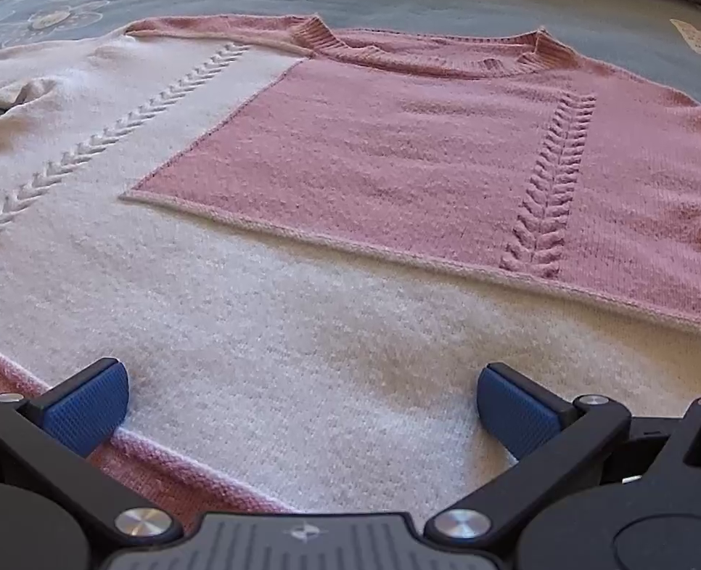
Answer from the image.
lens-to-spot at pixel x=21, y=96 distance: 30.2 cm.
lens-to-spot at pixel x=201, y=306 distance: 17.2 cm.
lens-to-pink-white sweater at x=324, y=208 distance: 21.3 cm.
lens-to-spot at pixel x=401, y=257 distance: 18.5 cm.
